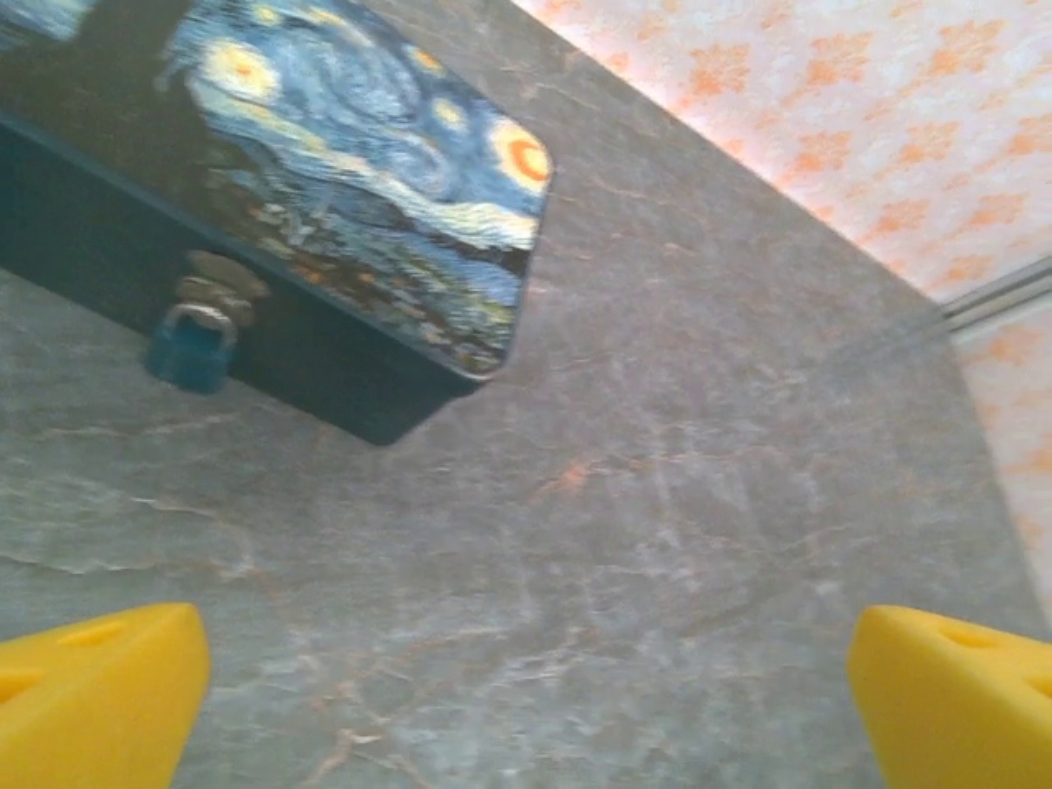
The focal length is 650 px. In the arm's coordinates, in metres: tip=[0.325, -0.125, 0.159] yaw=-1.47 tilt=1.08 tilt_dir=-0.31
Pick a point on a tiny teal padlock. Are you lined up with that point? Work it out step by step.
Tiny teal padlock: pixel (194, 337)
Going straight down, the gripper lands at: (245, 692)
Gap right in the image ≈ -0.043 m
Gap up in the image ≈ 0.101 m
Image right, in the arm's axes = (cos(yaw), sin(yaw)) = (cos(-1.47), sin(-1.47)) = (0.101, -0.995)
Image up, in the arm's axes = (-sin(yaw), cos(yaw)) = (0.995, 0.101)
Move = gap right × image right + gap up × image up = -0.043 × (0.101, -0.995) + 0.101 × (0.995, 0.101) = (0.096, 0.053) m
New position = tip + move = (0.325, -0.125) + (0.096, 0.053) = (0.421, -0.072) m
Distance to move = √(0.096² + 0.053²) = 0.110 m
Lined up (within 0.02 m)? 0.110 ≥ 0.02, so no
